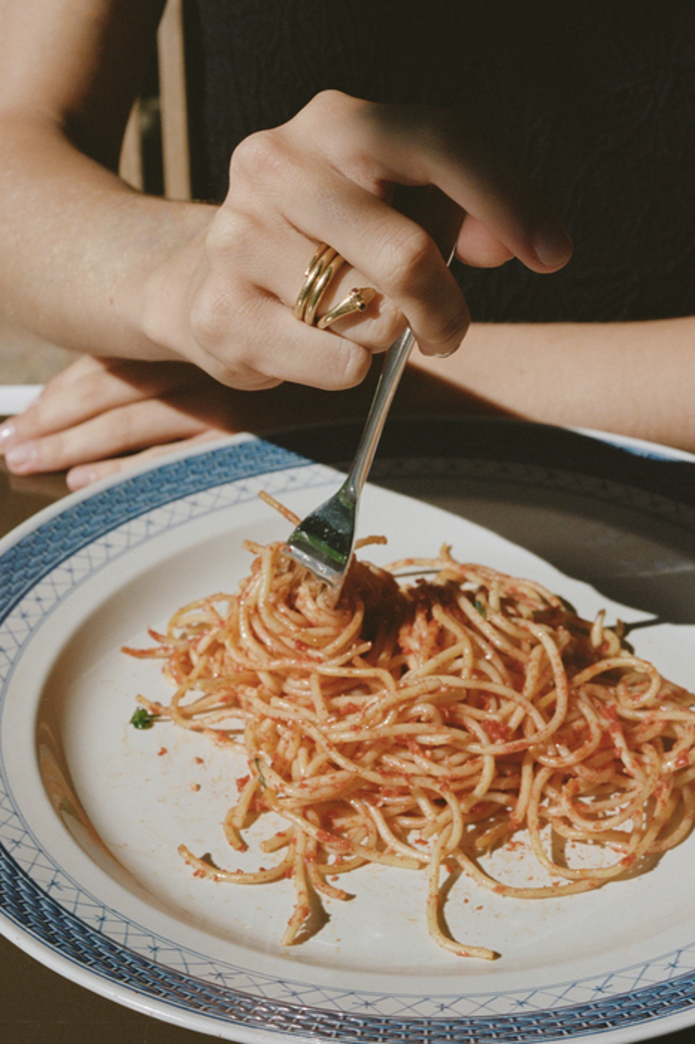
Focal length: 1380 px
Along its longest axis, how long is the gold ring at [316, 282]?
It measures roughly 2.1 cm.
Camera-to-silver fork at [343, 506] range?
42.9 cm, roughly.
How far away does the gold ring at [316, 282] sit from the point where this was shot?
Maybe 38.1 cm.
